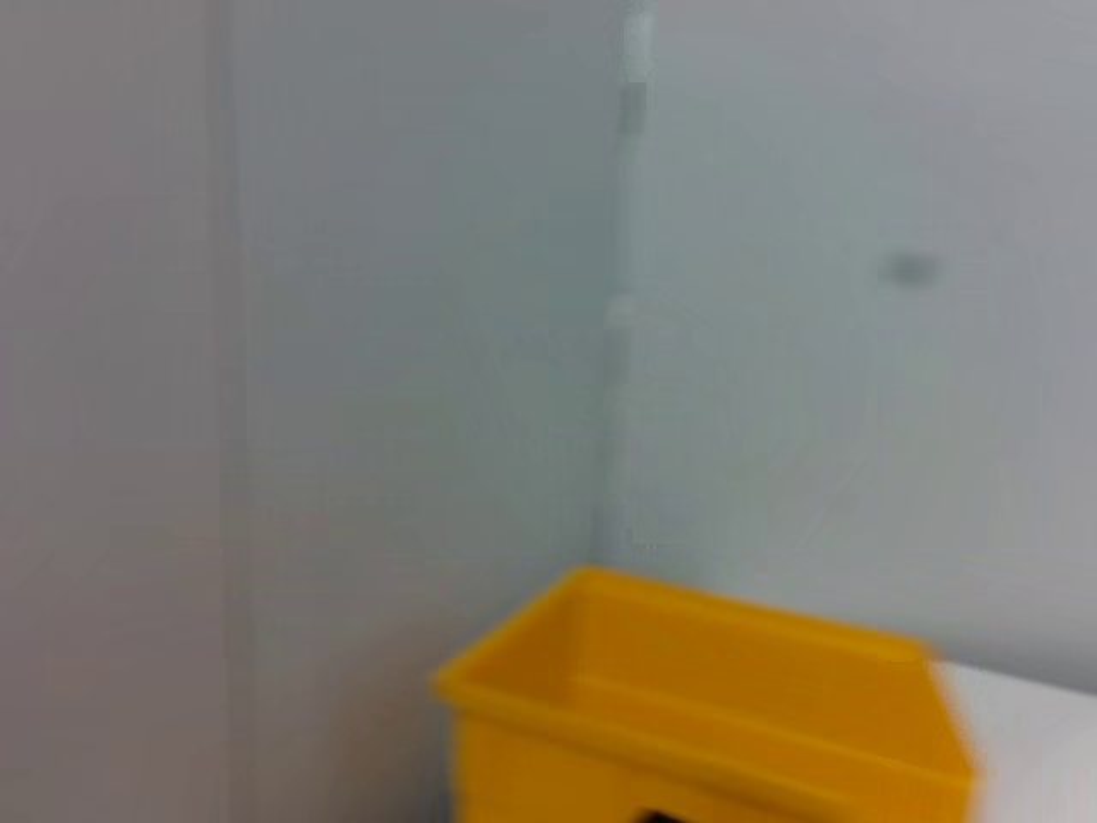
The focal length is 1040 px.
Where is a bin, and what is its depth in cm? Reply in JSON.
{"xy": [629, 702], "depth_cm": 55.0}
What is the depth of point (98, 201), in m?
0.348
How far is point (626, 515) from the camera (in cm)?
80.0
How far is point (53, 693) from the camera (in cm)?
36.1
